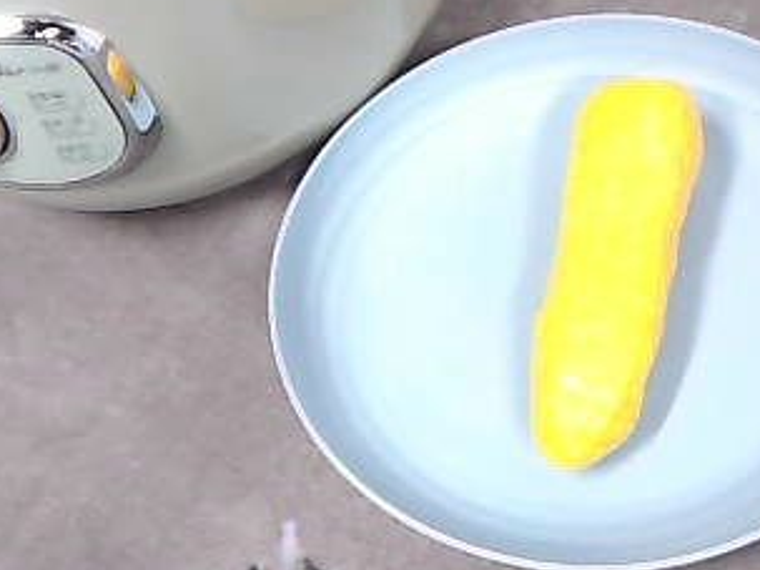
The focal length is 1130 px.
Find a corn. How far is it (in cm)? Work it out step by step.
Position in the image: (615, 267)
Edges: (572, 467), (651, 78)
Size in the image = sqrt((651 - 572)^2 + (467 - 78)^2) = 397 px
True size ≈ 12.8 cm
Depth = focal length * true size / size in the image = 1130 * 12.8 / 397 = 36.4 cm
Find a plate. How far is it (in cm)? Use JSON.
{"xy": [392, 312], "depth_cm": 38.3}
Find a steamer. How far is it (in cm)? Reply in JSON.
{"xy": [292, 1], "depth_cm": 35.1}
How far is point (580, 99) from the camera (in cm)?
39.9
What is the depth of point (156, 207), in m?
0.434
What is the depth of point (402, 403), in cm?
36.8
